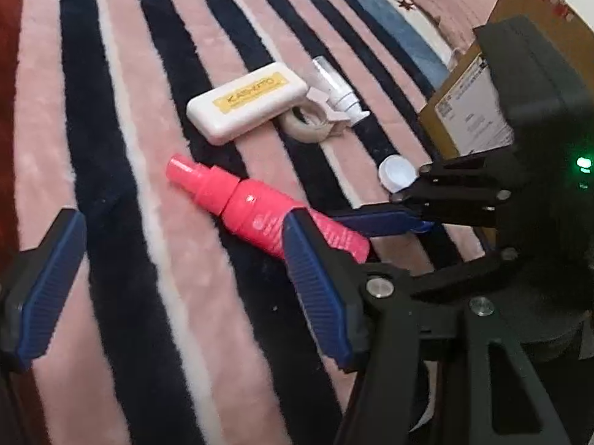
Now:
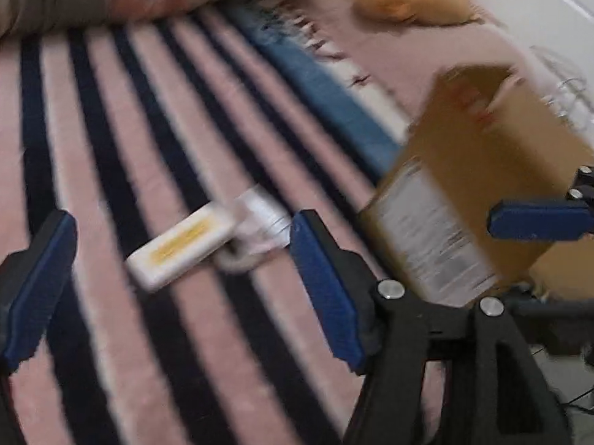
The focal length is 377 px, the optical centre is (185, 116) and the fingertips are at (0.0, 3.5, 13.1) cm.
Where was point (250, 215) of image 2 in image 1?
[319, 83]
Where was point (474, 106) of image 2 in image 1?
out of view
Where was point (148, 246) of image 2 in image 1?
[211, 94]
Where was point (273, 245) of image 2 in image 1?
[344, 118]
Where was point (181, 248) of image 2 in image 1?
[248, 100]
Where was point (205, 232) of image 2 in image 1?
[276, 87]
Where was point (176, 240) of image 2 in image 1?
[243, 91]
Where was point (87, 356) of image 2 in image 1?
[133, 215]
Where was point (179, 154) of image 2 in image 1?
[239, 18]
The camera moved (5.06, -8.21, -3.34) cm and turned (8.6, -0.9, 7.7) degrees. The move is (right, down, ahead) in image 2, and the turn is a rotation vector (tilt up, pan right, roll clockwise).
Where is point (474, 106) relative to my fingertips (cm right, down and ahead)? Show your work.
Match in image 1: out of view, so can't triangulate
Estimated depth ~ 19.3 cm
Right of the camera ~ 18.9 cm
Down from the camera ~ -0.6 cm
From the fingertips = (right, down, depth) - fingertips = (18.9, -0.6, 19.3) - (0.0, 3.5, 13.1) = (18.9, -4.1, 6.2) cm
Between the fingers? no
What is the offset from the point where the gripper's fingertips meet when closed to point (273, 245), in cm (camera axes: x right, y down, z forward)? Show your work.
Match in image 1: (344, 118)
Lens distortion: too large to triangulate
Estimated depth ~ 29.6 cm
Right of the camera ~ 7.4 cm
Down from the camera ~ 10.9 cm
From the fingertips = (right, down, depth) - fingertips = (7.4, 10.9, 29.6) - (0.0, 3.5, 13.1) = (7.4, 7.4, 16.5) cm
Between the fingers? no
